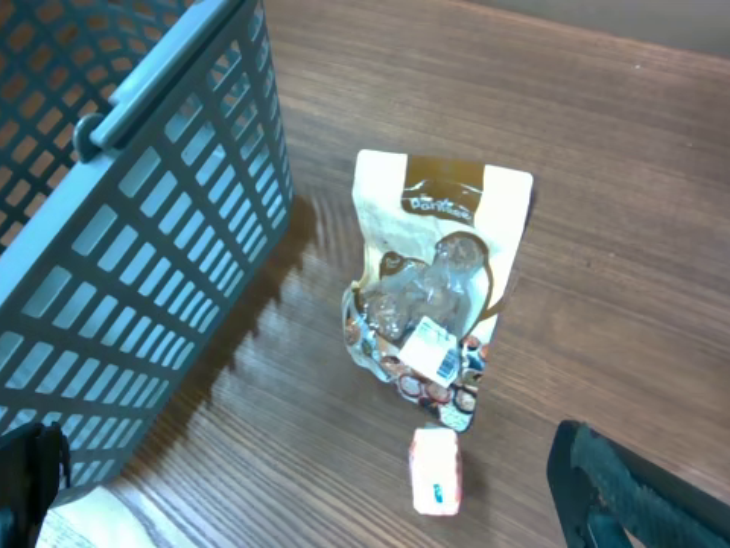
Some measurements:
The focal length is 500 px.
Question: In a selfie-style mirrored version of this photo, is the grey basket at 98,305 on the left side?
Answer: no

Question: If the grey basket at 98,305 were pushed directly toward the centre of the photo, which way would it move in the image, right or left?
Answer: right

